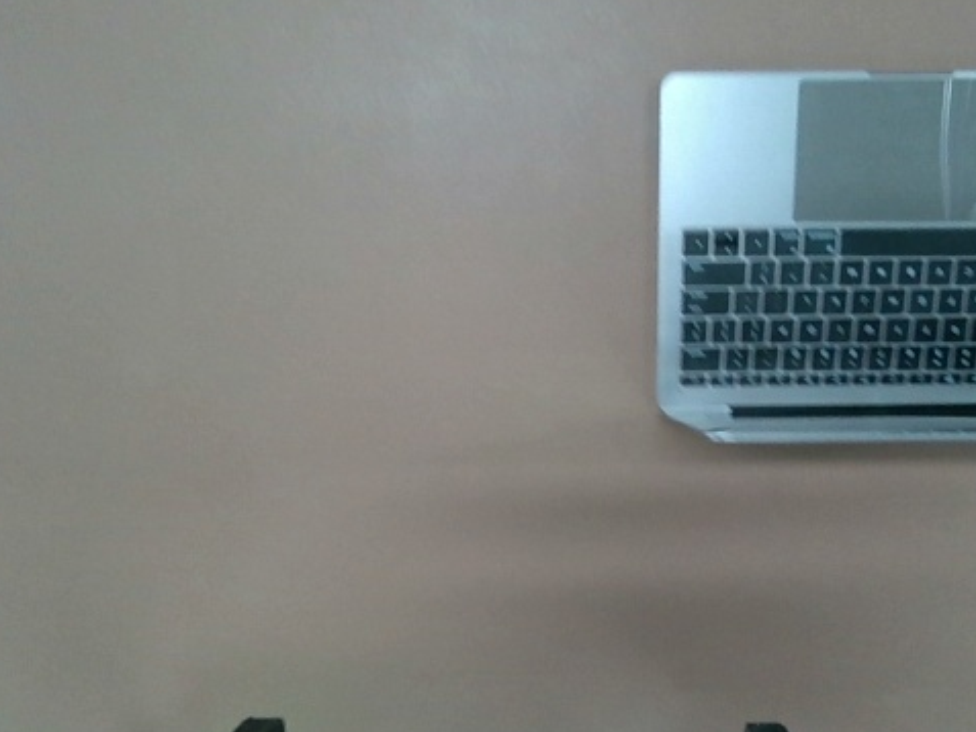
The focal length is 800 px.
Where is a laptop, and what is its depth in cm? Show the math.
Position in the image: (895, 248)
Edges: (936, 74), (936, 438)
Size in the image = 438 - 74 = 364 px
Physical size: about 23.0 cm
Distance = focal length * physical size / size in the image = 800 * 23.0 / 364 = 50.5 cm
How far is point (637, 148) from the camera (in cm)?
49.7
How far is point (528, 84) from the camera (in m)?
0.49
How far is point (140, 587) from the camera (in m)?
0.57
